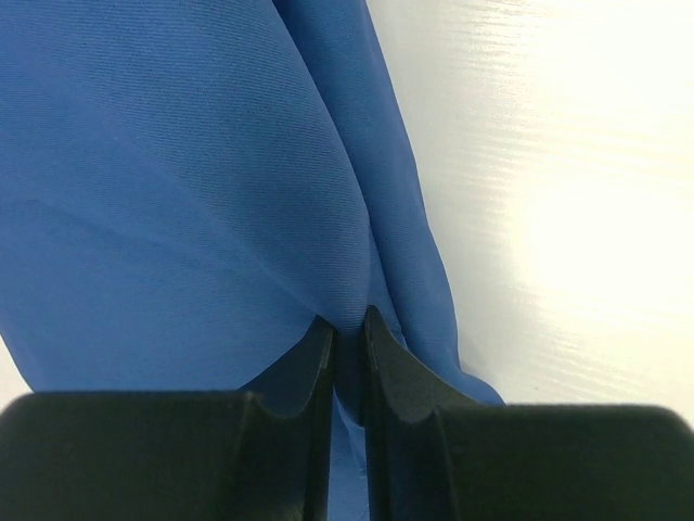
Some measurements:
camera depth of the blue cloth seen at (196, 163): 12 cm.
